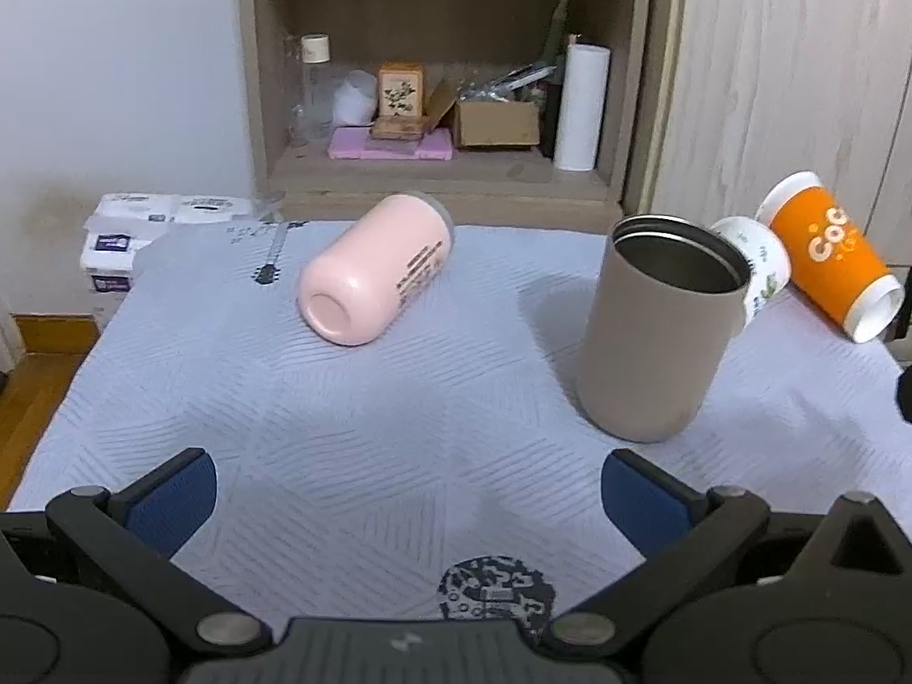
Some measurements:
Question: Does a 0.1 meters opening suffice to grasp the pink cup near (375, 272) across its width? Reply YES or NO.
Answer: YES

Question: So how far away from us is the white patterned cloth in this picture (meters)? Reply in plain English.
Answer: Estimated at 0.324 meters.

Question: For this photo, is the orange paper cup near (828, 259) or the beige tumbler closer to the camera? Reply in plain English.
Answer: The beige tumbler is nearer.

